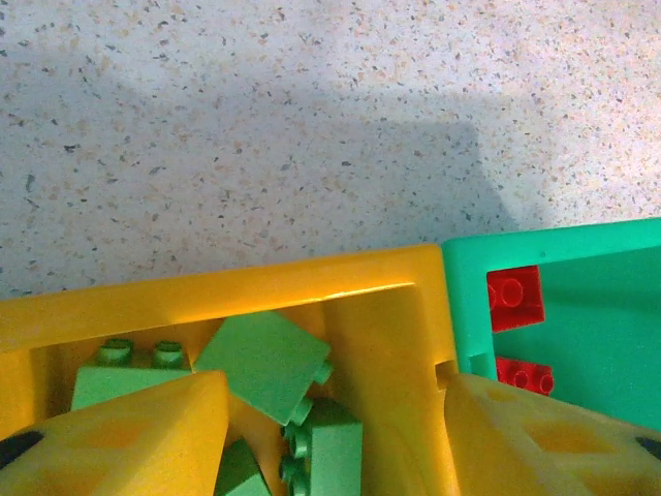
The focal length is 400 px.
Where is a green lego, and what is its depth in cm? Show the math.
Location: (270, 359)
Edge pixels: (219, 329), (308, 387)
Size in the image = sqrt((308 - 219)^2 + (387 - 329)^2) = 106 px
True size: about 3.8 cm
Distance from the camera = focal length * true size / size in the image = 400 * 3.8 / 106 = 14.3 cm
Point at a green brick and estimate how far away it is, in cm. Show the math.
Location: (322, 465)
Edge pixels: (289, 446), (362, 446)
Size in the image = 362 - 289 = 73 px
True size: about 2.6 cm
Distance from the camera = focal length * true size / size in the image = 400 * 2.6 / 73 = 14.2 cm
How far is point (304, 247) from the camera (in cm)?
17.7
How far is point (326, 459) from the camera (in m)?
0.138
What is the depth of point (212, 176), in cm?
16.5
